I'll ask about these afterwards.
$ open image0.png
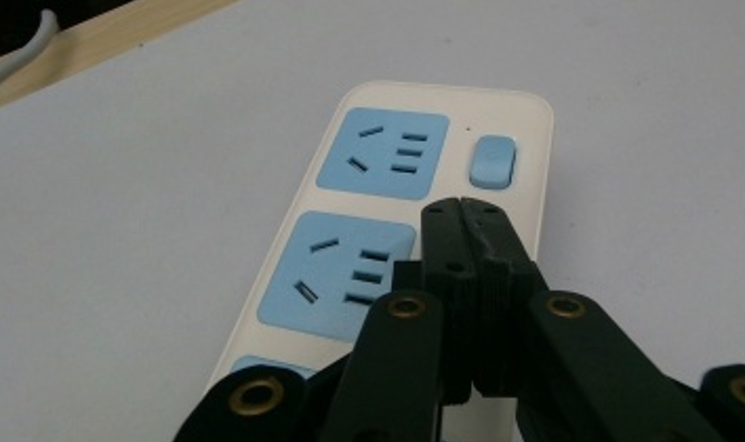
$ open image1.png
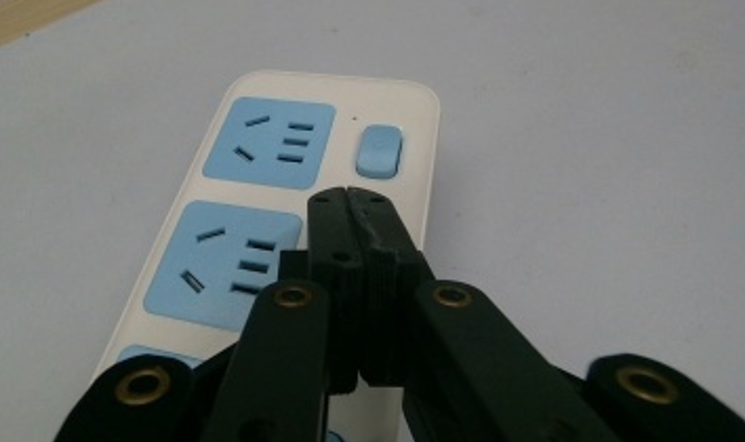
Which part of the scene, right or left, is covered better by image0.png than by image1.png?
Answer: left
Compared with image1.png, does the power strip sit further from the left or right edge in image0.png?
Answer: left
